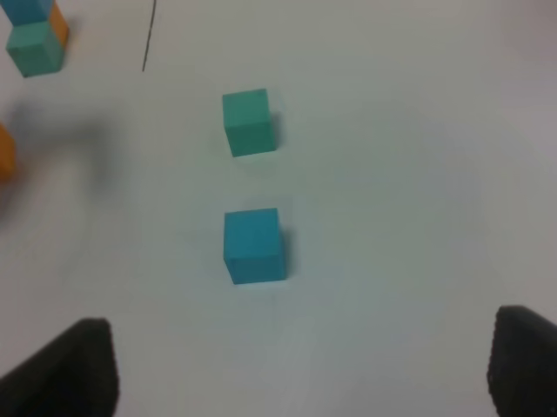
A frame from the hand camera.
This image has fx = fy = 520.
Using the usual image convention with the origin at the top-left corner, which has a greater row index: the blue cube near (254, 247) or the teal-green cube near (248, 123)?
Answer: the blue cube
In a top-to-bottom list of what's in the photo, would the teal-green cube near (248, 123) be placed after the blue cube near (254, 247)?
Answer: no
